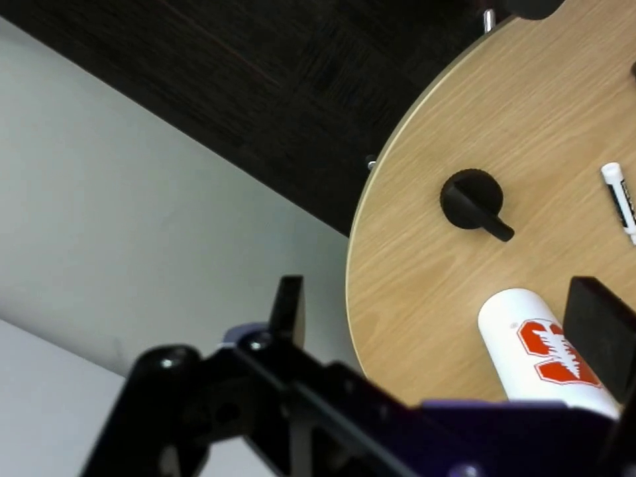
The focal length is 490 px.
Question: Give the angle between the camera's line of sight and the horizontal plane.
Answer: 64 degrees.

